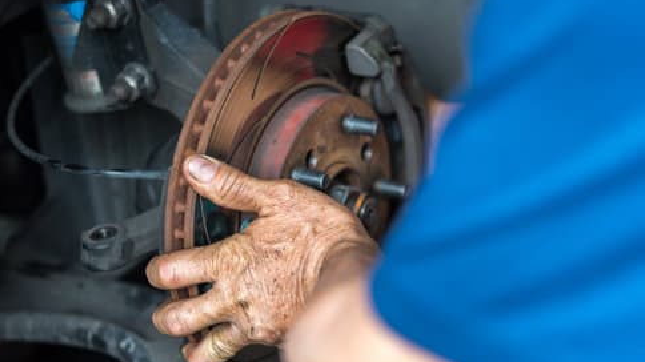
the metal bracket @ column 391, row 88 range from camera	96.5 centimetres
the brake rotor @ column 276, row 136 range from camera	86.9 centimetres
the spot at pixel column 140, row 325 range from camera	96.2 centimetres
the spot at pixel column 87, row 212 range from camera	108.7 centimetres
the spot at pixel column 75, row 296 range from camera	101.4 centimetres
